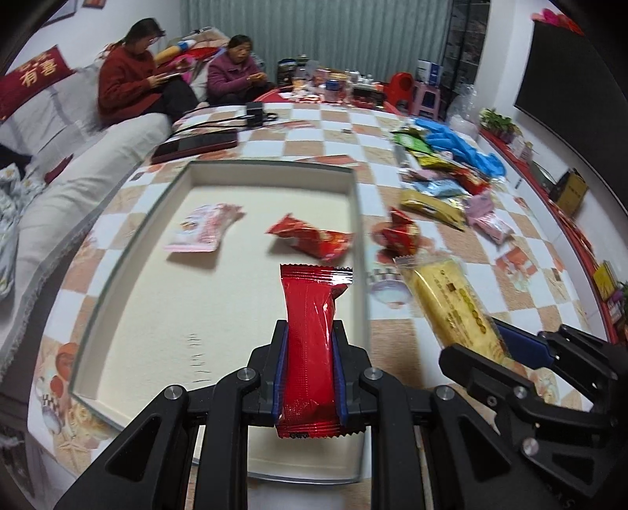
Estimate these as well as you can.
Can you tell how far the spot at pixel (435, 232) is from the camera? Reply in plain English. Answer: Measured from the camera, the spot at pixel (435, 232) is 25.3 cm away.
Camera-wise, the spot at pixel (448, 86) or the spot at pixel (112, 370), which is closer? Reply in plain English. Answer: Between the spot at pixel (448, 86) and the spot at pixel (112, 370), the one more in the foreground is the spot at pixel (112, 370).
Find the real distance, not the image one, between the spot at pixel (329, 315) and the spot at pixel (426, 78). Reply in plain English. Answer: The real-world distance between the spot at pixel (329, 315) and the spot at pixel (426, 78) is approximately 320.1 cm.
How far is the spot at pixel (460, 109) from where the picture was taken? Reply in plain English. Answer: The spot at pixel (460, 109) sits 151.7 cm from the camera.
